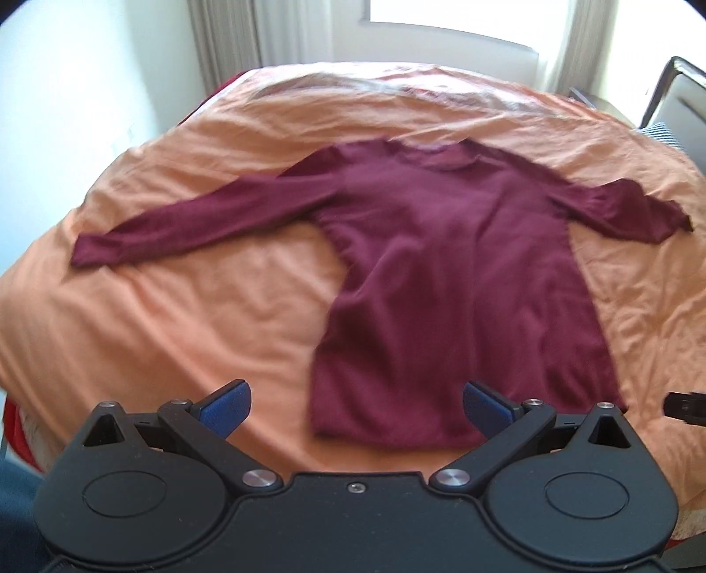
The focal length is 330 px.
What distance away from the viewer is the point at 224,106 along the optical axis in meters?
0.958

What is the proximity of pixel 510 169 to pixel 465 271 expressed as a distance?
0.974ft

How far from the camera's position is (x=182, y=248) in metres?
0.413

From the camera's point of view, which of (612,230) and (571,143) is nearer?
(612,230)

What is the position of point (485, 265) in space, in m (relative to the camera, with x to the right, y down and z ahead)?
(0.168, -0.051, 0.412)

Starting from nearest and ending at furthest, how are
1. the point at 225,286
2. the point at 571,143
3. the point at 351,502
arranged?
1. the point at 351,502
2. the point at 225,286
3. the point at 571,143

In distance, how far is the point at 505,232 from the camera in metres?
0.453

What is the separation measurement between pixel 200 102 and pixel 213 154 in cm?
238.0

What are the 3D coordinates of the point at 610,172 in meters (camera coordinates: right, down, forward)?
(0.586, -0.303, 0.552)

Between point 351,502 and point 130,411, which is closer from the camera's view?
point 351,502

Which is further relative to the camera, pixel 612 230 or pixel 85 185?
pixel 85 185

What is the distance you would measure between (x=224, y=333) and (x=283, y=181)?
0.264 metres

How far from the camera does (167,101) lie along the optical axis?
5.810ft

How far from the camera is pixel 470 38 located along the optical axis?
1.835 meters

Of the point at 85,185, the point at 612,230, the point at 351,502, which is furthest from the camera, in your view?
the point at 85,185

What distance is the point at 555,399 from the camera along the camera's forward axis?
0.310 meters

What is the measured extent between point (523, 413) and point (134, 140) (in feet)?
7.637

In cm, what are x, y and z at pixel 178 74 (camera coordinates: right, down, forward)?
(-134.9, -172.4, 176.6)

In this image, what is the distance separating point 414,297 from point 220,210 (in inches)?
12.18

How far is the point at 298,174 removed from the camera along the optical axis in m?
0.519

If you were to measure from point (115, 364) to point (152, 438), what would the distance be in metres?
0.302

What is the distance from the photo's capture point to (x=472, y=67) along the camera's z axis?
80.00 inches

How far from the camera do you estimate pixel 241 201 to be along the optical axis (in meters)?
0.463
